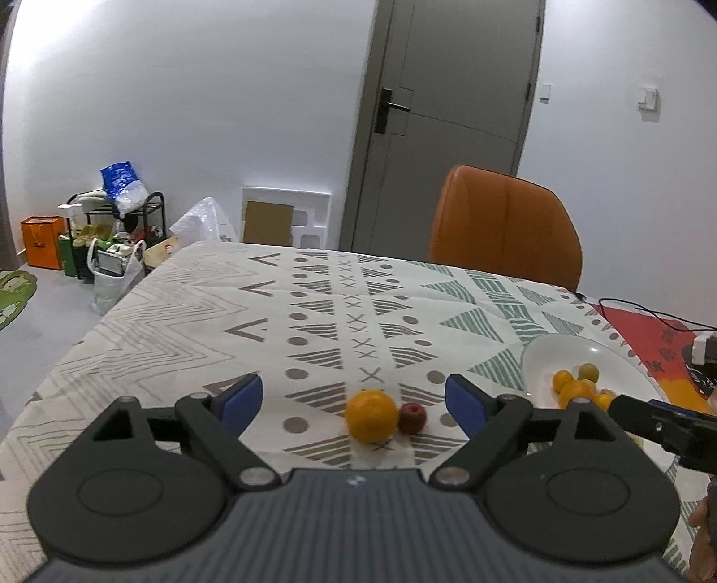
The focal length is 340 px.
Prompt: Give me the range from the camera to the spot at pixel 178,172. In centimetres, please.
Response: Somewhere near 148.9 cm.

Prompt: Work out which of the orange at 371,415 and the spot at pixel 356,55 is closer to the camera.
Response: The orange at 371,415, it seems.

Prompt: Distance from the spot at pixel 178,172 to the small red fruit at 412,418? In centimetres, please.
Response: Around 176.2 cm.

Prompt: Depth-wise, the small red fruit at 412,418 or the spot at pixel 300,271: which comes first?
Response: Pretty sure it's the small red fruit at 412,418.

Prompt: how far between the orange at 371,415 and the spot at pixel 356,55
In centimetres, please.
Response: Straight line: 162.0 cm.

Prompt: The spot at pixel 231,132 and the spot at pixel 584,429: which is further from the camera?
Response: Looks like the spot at pixel 231,132.

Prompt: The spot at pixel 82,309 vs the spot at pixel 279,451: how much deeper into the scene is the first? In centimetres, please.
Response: Just about 111.2 cm.

